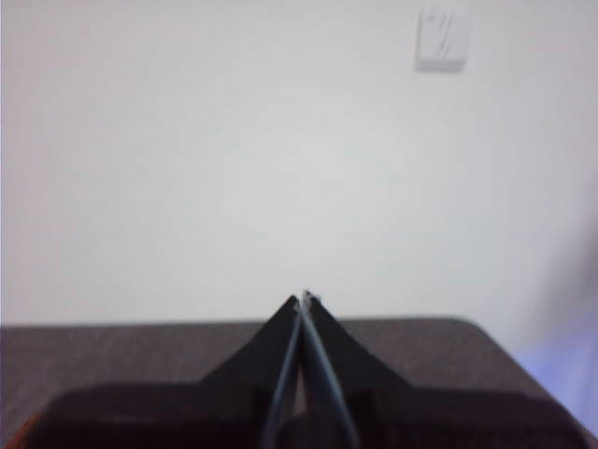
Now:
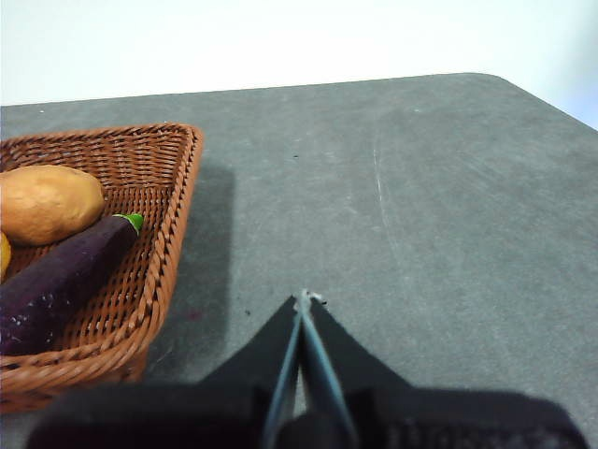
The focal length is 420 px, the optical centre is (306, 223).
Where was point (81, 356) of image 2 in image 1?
out of view
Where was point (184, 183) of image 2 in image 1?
out of view
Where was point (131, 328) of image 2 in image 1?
out of view
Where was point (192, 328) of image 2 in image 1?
out of view
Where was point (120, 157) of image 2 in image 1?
hidden
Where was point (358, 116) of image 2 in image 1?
hidden
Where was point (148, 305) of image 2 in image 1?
out of view
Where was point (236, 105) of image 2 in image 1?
hidden
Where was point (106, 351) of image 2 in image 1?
out of view
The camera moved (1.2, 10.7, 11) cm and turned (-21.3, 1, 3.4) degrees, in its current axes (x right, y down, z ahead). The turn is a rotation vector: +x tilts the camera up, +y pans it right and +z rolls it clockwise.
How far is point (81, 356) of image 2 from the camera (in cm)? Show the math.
In image 1: out of view, so can't triangulate
Depth ≈ 18.9 cm
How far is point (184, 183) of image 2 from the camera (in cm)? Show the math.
In image 1: out of view, so can't triangulate
Depth ≈ 32.1 cm
